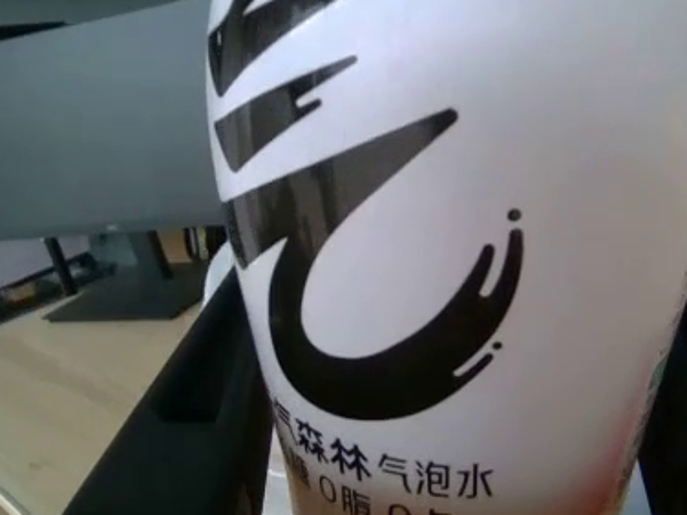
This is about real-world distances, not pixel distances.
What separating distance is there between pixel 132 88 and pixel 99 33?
0.08 meters

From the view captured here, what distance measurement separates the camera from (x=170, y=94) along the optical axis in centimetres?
81.0

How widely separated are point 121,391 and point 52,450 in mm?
101

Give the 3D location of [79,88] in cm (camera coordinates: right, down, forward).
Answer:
(-35.9, -23.2, 85.7)

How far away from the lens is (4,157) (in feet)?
3.04

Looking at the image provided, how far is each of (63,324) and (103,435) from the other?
38.1 centimetres

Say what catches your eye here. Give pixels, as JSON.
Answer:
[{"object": "bottle", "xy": [457, 249]}]

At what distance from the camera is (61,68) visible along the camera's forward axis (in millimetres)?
856

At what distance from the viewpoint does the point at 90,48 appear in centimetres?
83.3

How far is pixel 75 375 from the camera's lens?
2.332 feet

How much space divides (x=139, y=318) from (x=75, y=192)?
0.22 m

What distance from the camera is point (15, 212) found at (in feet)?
3.10

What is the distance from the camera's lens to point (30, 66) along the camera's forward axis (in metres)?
0.87

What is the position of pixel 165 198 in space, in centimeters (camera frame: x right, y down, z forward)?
(-23.7, -7.9, 83.4)

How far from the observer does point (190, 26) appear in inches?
30.42
